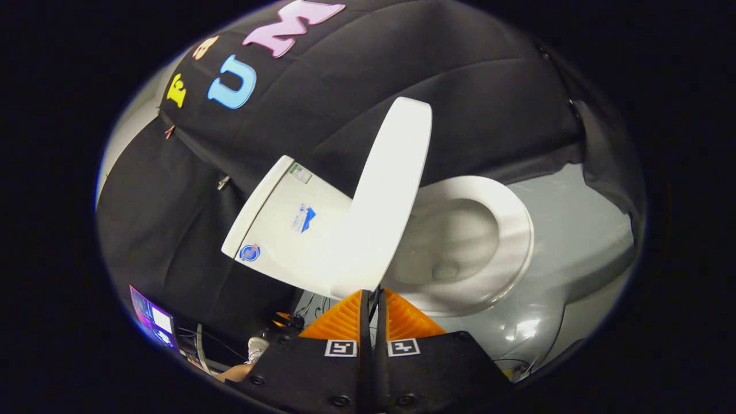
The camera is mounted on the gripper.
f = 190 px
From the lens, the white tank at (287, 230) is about 42.7 centimeters away.
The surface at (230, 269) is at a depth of 86.3 centimeters.
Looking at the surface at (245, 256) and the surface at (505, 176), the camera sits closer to the surface at (245, 256).
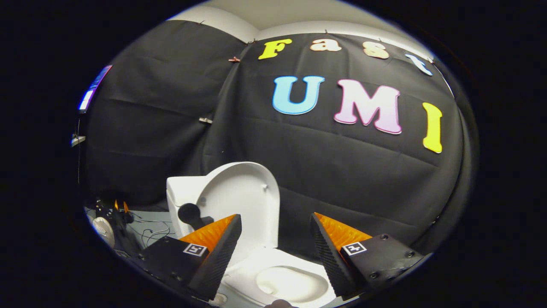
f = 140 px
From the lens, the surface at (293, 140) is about 75.3 centimeters away.
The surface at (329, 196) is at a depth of 62.0 centimeters.
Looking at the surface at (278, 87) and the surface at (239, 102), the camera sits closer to the surface at (278, 87).
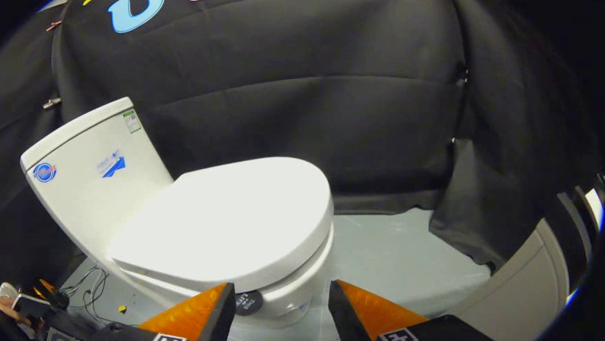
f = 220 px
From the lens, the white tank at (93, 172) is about 32.2 centimeters away.
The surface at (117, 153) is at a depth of 39.1 centimeters.
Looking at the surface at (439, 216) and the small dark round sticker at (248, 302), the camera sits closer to the small dark round sticker at (248, 302).
